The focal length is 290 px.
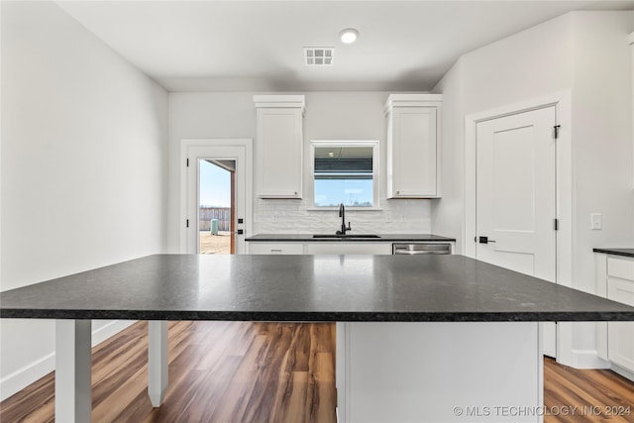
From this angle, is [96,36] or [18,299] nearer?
[18,299]

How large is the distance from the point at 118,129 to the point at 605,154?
4.25 meters

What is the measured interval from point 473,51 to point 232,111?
2787 mm

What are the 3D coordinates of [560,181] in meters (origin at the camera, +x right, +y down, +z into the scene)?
(1.92, -0.23, 2.32)

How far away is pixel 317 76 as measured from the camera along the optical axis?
335 cm

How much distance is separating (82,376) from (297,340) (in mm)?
1982

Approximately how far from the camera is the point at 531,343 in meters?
0.93

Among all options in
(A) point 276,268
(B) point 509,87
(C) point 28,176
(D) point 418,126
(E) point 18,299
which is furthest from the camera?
(D) point 418,126

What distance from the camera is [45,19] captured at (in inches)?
83.5

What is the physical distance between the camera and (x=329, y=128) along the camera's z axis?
377 centimetres

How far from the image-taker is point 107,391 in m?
1.88

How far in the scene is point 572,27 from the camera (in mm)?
2273

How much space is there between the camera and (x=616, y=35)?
2.26 meters

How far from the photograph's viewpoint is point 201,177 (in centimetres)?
386

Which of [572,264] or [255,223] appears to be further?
[255,223]

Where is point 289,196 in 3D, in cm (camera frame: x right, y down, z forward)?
(-32, -18, 347)

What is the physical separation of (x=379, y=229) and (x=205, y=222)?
2.26m

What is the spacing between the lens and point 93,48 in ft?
8.48

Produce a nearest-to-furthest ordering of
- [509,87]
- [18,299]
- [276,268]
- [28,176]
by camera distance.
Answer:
[18,299] < [276,268] < [28,176] < [509,87]

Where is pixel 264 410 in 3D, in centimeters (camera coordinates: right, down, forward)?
(-30, 115, 170)

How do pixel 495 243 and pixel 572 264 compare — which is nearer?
pixel 572 264

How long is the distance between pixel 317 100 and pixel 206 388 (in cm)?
325

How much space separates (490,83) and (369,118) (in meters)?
1.39
